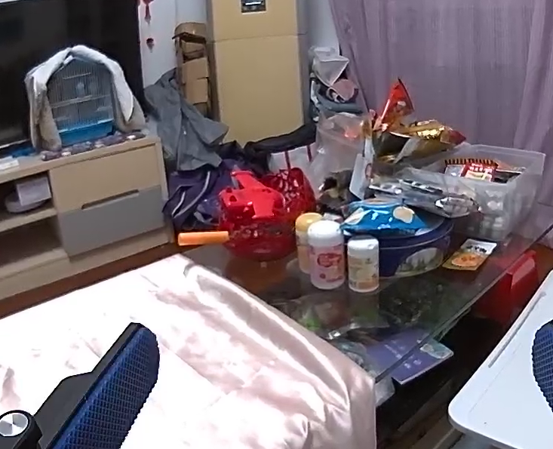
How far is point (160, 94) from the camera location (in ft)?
6.972

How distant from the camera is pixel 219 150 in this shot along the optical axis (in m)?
2.081

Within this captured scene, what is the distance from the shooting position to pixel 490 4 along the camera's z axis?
1.579 metres

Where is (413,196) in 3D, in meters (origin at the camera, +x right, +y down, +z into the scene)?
(0.235, -0.048, 0.778)

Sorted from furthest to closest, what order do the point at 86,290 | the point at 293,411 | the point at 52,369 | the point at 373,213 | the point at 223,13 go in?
the point at 223,13 → the point at 86,290 → the point at 373,213 → the point at 52,369 → the point at 293,411

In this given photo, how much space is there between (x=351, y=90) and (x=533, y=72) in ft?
3.333

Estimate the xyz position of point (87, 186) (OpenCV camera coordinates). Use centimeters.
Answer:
(-75.6, -14.0, 173.6)

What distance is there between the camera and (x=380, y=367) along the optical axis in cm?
56.7

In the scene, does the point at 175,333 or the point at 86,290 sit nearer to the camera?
the point at 175,333

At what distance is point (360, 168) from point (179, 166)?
1.267 m

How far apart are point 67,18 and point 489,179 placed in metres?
1.937

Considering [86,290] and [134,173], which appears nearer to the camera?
[86,290]

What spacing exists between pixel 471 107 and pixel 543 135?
0.377 m

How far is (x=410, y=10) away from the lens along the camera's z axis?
188.7 cm

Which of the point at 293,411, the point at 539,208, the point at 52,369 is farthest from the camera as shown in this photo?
the point at 539,208

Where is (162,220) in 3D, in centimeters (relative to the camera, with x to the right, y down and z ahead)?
(-49.1, -1.3, 196.0)

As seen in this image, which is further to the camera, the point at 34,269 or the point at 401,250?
the point at 34,269

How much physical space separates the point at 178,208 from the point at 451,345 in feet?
4.397

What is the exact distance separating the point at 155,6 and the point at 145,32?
151 millimetres

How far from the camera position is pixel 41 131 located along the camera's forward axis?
1703mm

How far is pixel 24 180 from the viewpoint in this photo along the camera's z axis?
1613 millimetres

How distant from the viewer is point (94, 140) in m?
1.817

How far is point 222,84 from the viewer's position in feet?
7.070
